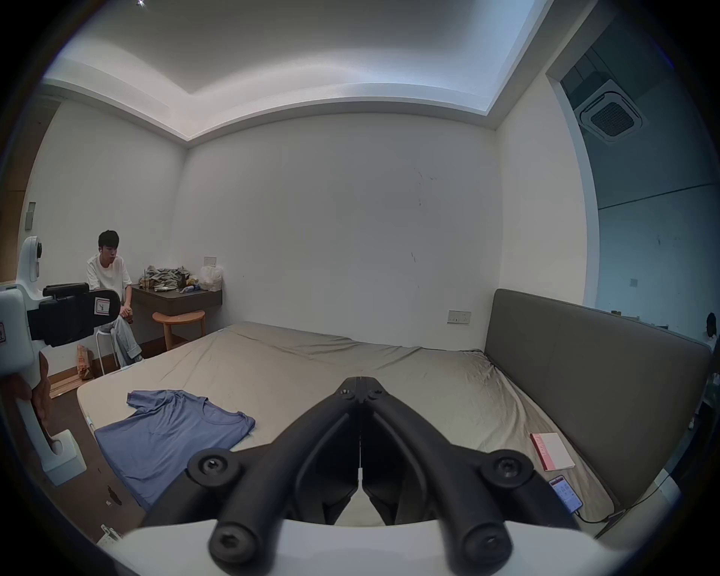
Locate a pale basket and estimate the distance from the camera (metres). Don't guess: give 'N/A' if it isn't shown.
N/A
